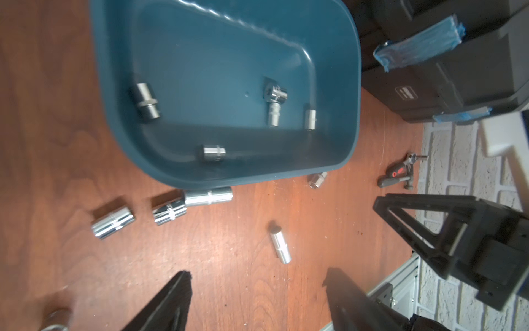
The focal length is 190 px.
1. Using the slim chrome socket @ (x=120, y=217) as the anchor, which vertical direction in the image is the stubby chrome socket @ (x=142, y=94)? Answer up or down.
up
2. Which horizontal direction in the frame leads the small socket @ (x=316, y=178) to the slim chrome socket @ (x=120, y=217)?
left
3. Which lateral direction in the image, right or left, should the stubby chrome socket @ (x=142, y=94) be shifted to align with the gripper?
right
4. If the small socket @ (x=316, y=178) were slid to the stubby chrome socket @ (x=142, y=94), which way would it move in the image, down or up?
up
